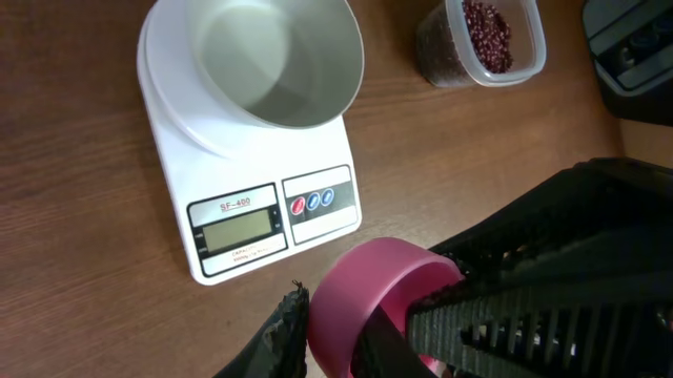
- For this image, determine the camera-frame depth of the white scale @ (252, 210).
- About 0.26 m
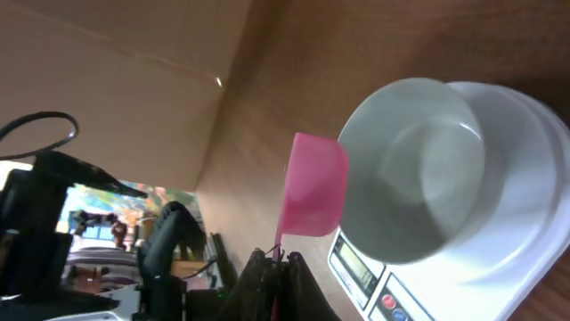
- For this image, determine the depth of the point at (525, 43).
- About 0.21 m
